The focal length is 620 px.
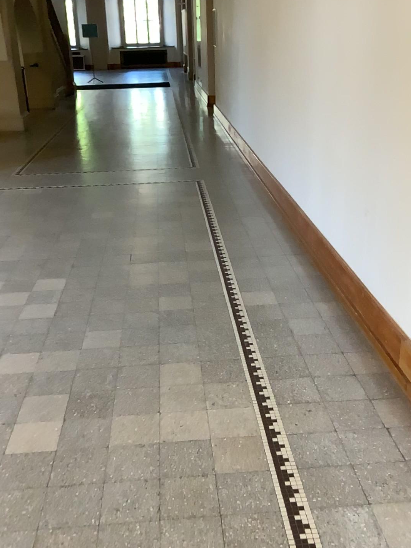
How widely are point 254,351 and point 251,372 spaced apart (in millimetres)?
193

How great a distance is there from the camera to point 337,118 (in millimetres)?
3596

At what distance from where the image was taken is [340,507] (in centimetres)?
210

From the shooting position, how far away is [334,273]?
371 centimetres

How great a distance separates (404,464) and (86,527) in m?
1.15

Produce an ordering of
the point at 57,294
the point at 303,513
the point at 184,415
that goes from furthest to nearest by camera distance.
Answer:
the point at 57,294 → the point at 184,415 → the point at 303,513

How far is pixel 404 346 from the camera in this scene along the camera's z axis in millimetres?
2688

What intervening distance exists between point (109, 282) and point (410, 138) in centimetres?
214

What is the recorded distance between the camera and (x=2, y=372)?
2969 mm

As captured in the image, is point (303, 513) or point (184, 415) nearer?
point (303, 513)

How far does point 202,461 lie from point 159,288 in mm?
1679

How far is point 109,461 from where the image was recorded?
235cm

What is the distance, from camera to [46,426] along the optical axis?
2.54m

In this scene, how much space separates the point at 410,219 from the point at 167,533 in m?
1.57

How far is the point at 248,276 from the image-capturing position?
4030 millimetres

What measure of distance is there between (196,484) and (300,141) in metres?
2.97

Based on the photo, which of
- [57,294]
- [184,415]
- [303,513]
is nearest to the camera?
[303,513]

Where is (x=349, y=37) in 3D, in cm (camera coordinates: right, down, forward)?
(78, -127, 327)

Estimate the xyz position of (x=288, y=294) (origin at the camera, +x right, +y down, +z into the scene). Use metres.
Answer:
(0.51, 0.12, 3.76)

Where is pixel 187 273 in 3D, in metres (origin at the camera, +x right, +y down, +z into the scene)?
(-0.12, 0.00, 4.09)

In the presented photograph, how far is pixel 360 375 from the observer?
2.87 meters

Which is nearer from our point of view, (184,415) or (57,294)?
(184,415)
